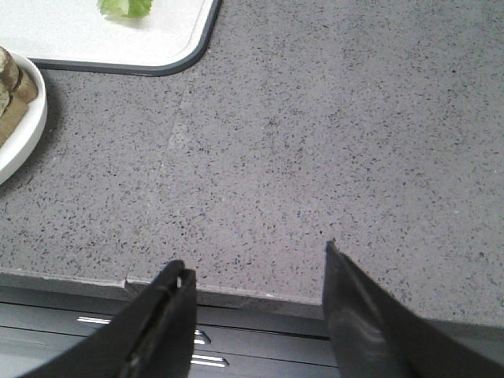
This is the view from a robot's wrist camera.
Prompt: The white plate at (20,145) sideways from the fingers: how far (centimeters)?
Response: Measured sideways from the fingers, the position of the white plate at (20,145) is 18.2 centimeters left.

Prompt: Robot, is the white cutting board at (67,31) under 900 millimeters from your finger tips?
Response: yes

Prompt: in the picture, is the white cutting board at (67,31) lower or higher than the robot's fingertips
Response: The white cutting board at (67,31) is higher in the picture.

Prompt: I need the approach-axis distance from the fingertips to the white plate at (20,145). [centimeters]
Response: Moving straight along its axis, the tool tip reaches the level of the white plate at (20,145) after 19.4 centimeters.

